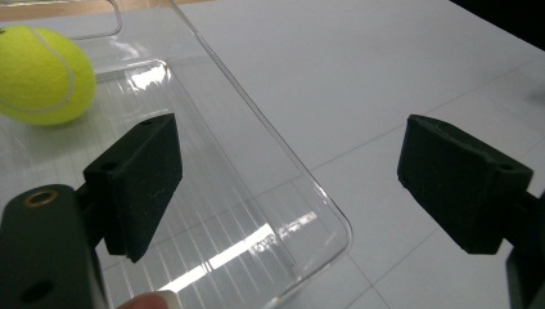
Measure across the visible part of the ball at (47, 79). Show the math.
Real size ~ 6.3 cm
Opposite edges: (47, 28), (47, 125)
Size in pixels = 125 - 28 = 97 px
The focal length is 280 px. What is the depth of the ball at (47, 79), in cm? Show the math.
Depth = focal length * real size / size in pixels = 280 * 6.3 / 97 = 18.2 cm
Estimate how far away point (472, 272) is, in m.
0.198
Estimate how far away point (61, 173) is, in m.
0.188
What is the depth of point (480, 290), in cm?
19.0
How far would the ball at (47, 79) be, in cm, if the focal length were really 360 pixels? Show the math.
Depth = focal length * real size / size in pixels = 360 * 6.3 / 97 = 23.4 cm
